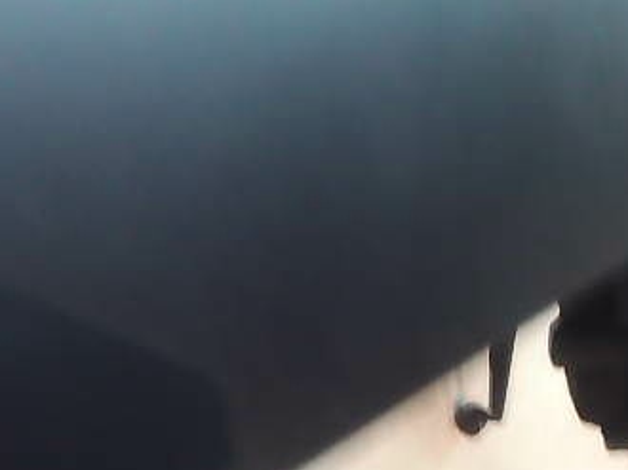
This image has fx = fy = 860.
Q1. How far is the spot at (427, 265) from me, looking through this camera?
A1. Approx. 5.6 inches

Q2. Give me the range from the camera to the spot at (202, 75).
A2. Approx. 3.9 inches

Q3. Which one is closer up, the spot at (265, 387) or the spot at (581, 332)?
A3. The spot at (265, 387)

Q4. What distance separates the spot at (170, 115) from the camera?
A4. Approx. 3.7 inches

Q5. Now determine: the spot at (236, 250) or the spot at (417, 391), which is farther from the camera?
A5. The spot at (417, 391)

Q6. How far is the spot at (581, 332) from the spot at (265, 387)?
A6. Approx. 50.9 inches

